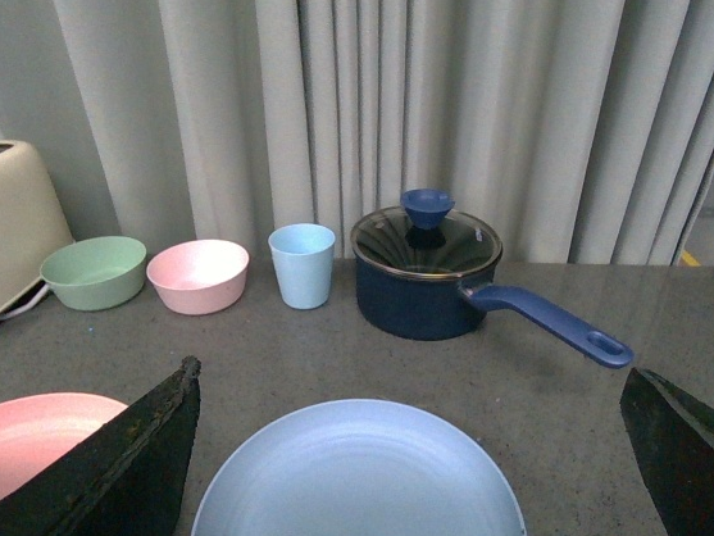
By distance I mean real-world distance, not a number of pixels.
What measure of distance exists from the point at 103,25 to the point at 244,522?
0.537 m

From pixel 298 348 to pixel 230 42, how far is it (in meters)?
0.357

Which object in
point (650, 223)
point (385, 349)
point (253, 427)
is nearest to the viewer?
point (253, 427)

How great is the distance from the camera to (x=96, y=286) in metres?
0.585

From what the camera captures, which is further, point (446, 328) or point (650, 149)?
point (650, 149)

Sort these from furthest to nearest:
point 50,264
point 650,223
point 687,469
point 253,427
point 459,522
point 650,223 → point 50,264 → point 253,427 → point 459,522 → point 687,469

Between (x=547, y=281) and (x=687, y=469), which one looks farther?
(x=547, y=281)

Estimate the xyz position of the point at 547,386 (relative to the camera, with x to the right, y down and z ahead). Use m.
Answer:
(0.188, 0.117, 0.497)

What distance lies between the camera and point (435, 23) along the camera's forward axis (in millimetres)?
563

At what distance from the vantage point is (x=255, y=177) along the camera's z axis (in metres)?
0.682

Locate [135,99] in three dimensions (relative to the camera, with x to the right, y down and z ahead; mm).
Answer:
(-271, -207, 625)

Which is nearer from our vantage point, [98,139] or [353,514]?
[353,514]

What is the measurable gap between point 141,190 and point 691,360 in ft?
2.256

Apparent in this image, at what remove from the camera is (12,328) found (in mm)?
578

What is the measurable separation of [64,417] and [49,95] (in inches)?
16.49

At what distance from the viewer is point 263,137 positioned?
25.49 inches

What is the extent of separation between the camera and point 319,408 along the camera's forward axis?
1.401 ft

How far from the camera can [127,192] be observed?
67.0 cm

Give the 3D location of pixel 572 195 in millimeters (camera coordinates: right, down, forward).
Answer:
(277, -93, 650)

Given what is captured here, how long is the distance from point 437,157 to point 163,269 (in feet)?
1.237

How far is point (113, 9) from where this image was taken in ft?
1.866

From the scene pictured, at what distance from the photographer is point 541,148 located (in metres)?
0.652

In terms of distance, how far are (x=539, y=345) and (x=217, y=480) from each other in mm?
360
